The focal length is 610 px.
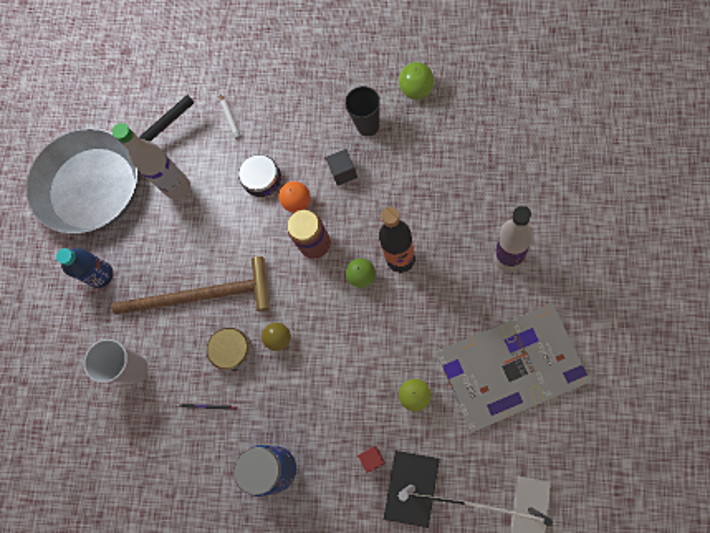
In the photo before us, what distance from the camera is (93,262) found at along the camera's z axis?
4.148ft

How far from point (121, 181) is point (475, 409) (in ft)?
2.958

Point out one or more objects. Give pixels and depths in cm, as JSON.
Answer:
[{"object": "pan", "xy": [88, 177], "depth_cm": 140.8}, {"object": "cup", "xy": [364, 106], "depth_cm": 132.8}, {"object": "bottle", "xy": [153, 163], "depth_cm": 123.0}]

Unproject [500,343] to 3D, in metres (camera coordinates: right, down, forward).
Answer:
(0.284, 0.150, 1.150)

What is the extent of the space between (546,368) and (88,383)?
914 millimetres

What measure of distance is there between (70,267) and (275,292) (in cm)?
38.8

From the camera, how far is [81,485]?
1204 millimetres

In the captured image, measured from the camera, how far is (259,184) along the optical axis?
51.46 inches

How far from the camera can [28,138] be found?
1466 mm

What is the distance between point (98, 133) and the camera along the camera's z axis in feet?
4.584

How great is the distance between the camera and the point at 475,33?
1383mm

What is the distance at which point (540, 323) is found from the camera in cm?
115.0

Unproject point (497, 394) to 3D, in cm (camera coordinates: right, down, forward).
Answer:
(27.2, 24.5, 112.1)

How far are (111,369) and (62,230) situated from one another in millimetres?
317

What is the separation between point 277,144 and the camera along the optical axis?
1370mm
